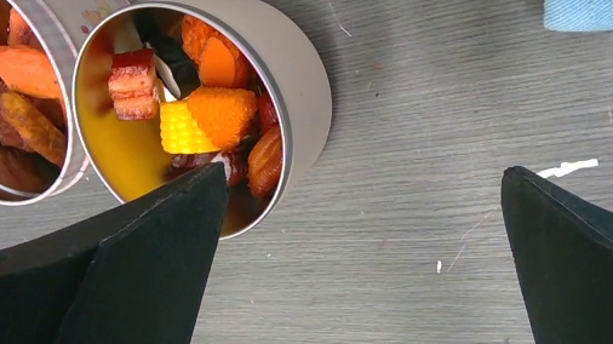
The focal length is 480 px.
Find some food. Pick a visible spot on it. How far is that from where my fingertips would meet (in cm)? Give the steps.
Where the fingertips would meet: pixel (362, 175), depth ≈ 14.9 cm
Food: pixel (135, 95), depth ≈ 23.4 cm
Forward = object depth − fingertip depth = 23.4 − 14.9 = 8.5 cm
Right of the fingertips ≈ -11.4 cm
Down from the fingertips ≈ -2.9 cm
Total distance = √(forward² + right² + down²) = √(8.5² + (-11.4)² + (-2.9)²) = 14.5 cm
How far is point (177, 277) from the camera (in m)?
0.11
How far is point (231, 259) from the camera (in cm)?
31.8
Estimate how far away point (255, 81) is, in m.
0.24
